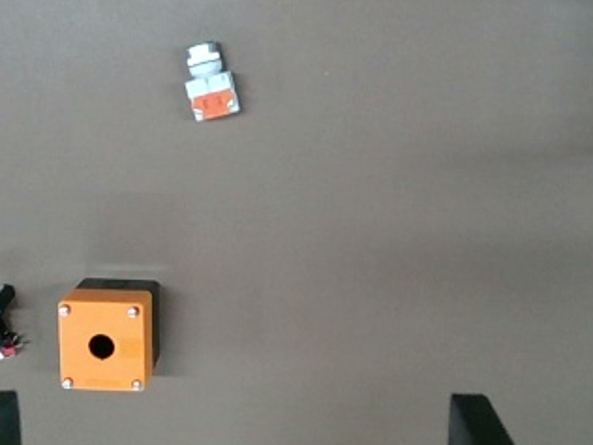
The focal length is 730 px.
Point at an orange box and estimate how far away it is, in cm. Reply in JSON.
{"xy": [109, 348], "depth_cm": 61.0}
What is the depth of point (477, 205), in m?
0.632
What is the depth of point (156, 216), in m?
0.648
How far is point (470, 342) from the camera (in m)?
0.650
